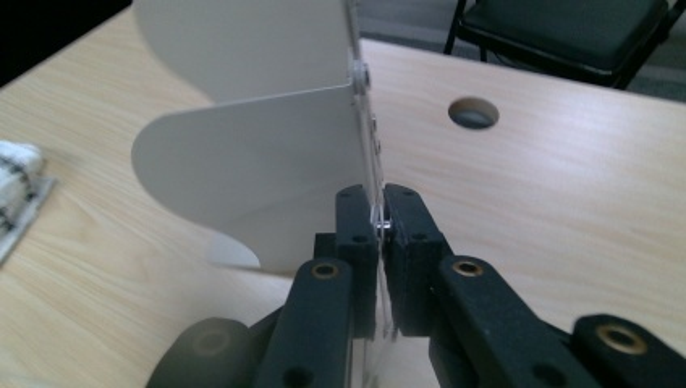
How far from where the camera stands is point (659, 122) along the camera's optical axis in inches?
12.82

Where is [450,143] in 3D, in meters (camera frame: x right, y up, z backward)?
(0.102, 0.048, -0.332)

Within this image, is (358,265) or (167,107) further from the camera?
(167,107)

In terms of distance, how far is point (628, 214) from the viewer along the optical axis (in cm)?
27.4

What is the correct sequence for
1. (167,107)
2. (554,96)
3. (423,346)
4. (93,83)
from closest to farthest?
(423,346)
(554,96)
(167,107)
(93,83)

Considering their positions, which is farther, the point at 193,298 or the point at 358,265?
the point at 193,298

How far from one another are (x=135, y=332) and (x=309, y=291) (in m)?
0.248

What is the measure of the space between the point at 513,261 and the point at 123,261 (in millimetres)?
306

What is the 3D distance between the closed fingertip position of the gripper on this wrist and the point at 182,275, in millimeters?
217

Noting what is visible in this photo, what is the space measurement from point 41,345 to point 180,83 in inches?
11.62

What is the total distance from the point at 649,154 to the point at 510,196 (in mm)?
135

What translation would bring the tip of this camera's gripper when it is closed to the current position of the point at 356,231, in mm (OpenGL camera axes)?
(-5, -3, 27)

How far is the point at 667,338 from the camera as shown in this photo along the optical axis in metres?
0.223

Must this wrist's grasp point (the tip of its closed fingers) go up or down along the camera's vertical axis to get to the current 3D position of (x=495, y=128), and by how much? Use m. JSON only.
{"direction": "up", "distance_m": 0.069}

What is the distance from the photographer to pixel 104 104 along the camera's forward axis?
1.339 ft

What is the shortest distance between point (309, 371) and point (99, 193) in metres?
0.361

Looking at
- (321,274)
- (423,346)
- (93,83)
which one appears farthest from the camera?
(93,83)

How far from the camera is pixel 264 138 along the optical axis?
128 mm

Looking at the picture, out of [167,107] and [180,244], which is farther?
[167,107]

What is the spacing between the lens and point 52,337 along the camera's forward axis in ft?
0.833

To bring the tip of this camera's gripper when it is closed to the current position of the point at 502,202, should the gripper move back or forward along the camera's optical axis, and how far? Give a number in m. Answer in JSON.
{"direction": "forward", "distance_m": 0.177}

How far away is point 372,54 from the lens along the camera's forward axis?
0.422 m

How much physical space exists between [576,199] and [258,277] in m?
0.263

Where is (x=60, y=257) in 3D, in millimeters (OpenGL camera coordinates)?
(-236, -54, -292)

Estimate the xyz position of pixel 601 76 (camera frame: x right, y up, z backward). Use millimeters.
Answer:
(563, 254, -759)

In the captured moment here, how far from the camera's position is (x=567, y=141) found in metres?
0.321

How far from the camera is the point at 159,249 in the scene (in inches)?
11.35
